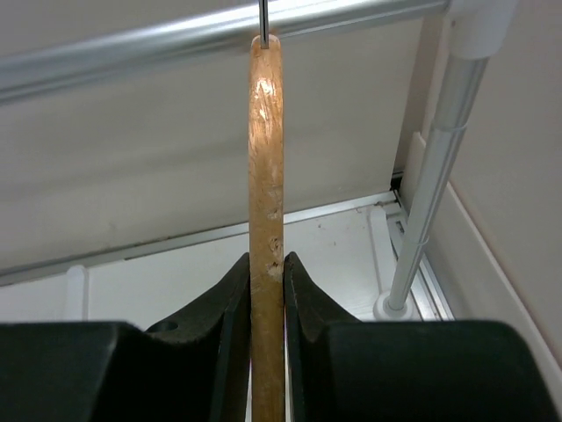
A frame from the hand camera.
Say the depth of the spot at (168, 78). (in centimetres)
The depth is 42.6 centimetres.
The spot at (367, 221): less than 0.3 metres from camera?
No
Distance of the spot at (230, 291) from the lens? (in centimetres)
9.9 centimetres.
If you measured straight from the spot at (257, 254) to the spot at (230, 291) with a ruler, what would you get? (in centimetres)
Around 1.7 centimetres, point to point.
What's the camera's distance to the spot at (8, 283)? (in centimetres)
I'd estimate 66.0 centimetres.
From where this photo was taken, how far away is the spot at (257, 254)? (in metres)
Depth: 0.111 metres.
